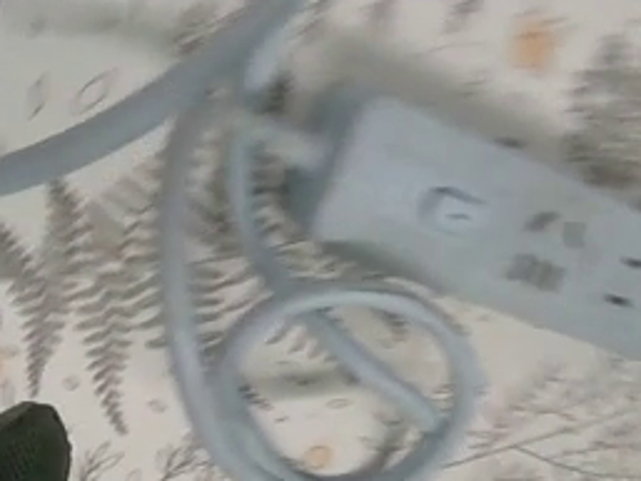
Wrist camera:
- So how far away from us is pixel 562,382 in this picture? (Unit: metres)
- 0.340 m
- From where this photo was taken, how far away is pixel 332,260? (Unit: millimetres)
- 285 mm
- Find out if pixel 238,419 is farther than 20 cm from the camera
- yes
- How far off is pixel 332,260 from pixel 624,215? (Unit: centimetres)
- 8.9 cm
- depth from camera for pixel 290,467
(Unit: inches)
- 11.8 in
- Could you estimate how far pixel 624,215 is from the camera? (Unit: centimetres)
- 29.2 cm
